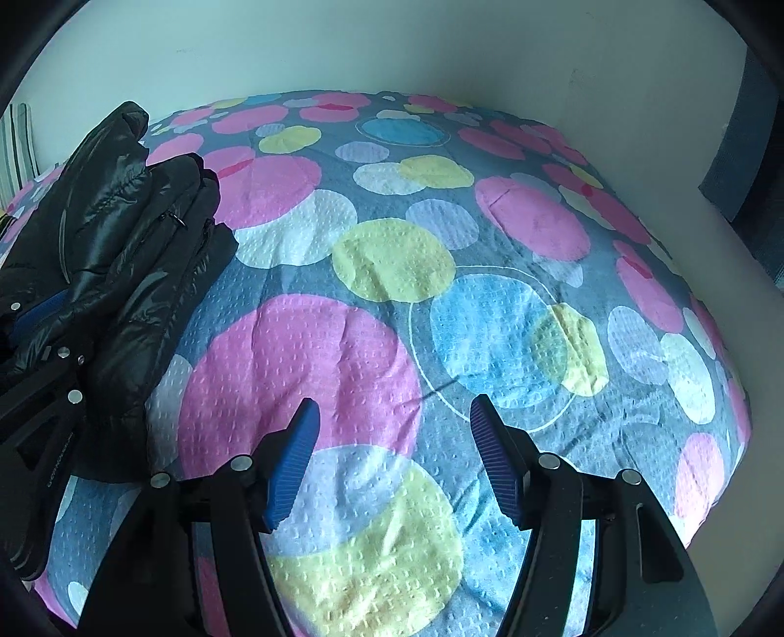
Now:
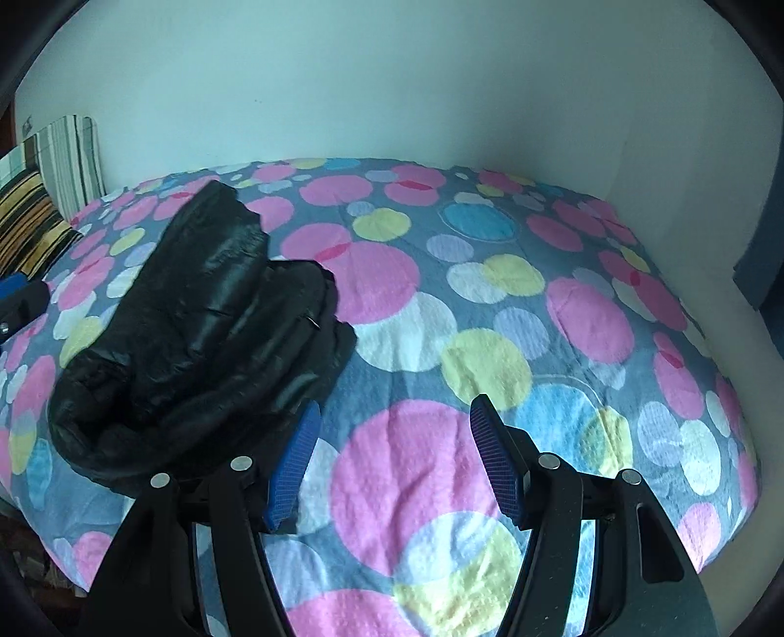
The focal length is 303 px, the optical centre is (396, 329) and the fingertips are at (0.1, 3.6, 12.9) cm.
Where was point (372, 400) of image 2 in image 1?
[240, 302]
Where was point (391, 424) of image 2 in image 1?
[257, 326]
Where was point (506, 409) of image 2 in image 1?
[418, 301]
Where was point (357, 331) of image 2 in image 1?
[239, 235]
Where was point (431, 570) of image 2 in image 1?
[307, 536]
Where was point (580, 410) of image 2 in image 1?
[527, 306]
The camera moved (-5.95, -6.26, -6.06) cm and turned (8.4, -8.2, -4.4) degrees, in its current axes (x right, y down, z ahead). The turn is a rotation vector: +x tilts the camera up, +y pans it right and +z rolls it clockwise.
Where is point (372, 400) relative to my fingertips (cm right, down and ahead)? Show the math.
Match in image 1: (240, 302)
Lens distortion: too large to triangulate
Depth by eye ≈ 27.2 cm
Right of the camera ≈ -2.3 cm
Down from the camera ≈ 6.6 cm
From the fingertips = (right, down, depth) − fingertips = (-2.3, 6.6, 27.2) − (0.1, 3.6, 12.9) = (-2.4, 3.0, 14.3) cm
Would closing now pinch that exact spot? no
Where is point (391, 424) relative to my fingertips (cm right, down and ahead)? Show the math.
Match in image 1: (257, 326)
Lens distortion: too large to triangulate
Depth by eye ≈ 25.4 cm
Right of the camera ≈ -0.5 cm
Down from the camera ≈ 8.3 cm
From the fingertips = (right, down, depth) − fingertips = (-0.5, 8.3, 25.4) − (0.1, 3.6, 12.9) = (-0.6, 4.7, 12.5) cm
Would closing now pinch that exact spot? no
